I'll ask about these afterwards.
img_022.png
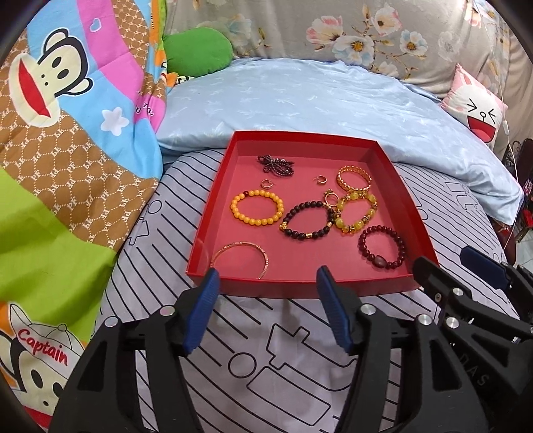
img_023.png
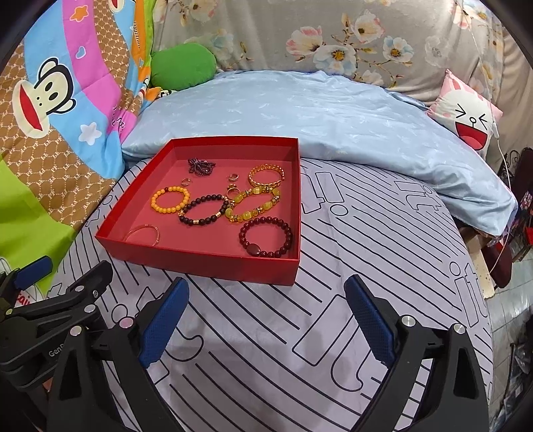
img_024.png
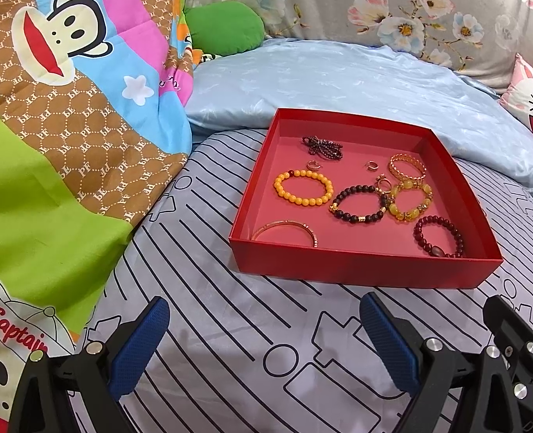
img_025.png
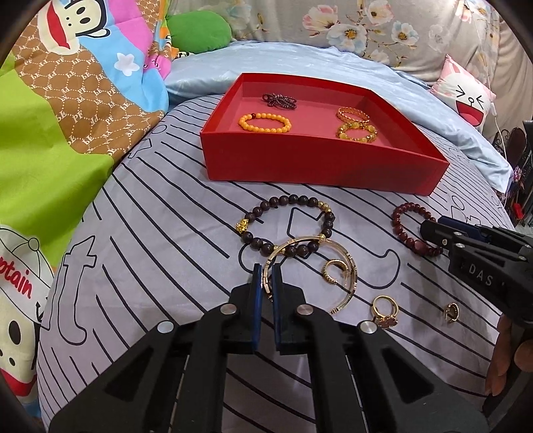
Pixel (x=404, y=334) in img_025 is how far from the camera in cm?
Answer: 9.9
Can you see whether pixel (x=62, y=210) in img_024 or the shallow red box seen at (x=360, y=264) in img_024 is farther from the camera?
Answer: pixel (x=62, y=210) in img_024
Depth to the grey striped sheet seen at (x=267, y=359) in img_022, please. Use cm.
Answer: 15.2
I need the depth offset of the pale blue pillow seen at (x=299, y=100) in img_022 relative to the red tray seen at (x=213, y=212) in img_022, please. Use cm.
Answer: 21.3
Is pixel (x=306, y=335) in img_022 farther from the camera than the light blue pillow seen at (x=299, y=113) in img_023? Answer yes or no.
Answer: No.
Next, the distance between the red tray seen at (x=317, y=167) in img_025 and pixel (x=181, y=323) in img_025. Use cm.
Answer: 15.3
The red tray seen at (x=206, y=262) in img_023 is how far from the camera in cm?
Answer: 18.6
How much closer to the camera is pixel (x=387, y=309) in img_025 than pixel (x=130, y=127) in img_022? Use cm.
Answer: 18.7
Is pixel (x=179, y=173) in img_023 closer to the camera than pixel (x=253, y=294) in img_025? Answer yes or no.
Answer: No.
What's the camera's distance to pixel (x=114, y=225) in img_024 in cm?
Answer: 22.2
